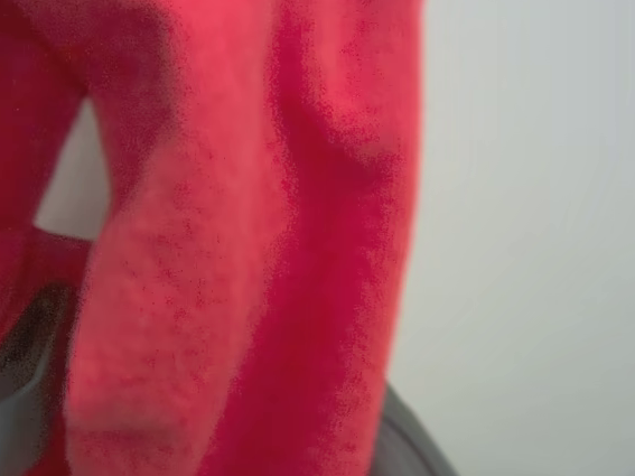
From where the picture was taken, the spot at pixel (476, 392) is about 23.7 inches away.
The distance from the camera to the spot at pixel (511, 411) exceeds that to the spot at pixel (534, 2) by 5.5 inches.
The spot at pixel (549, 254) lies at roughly 20.7 inches from the camera.
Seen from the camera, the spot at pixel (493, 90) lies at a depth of 19.2 inches.
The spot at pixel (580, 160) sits 19.3 inches from the camera.
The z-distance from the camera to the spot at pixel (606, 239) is 20.0 inches.
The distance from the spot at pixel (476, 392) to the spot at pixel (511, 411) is 1.5 inches.
